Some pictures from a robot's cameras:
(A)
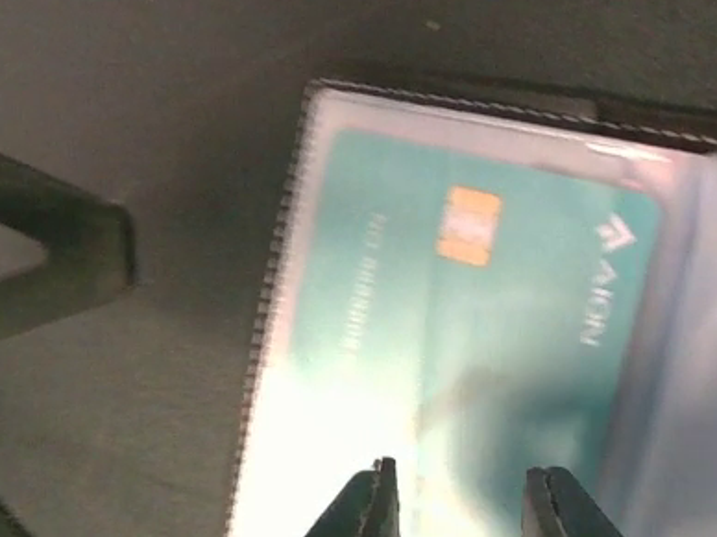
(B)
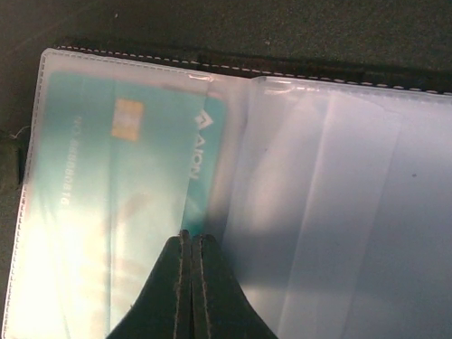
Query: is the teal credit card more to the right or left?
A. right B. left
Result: B. left
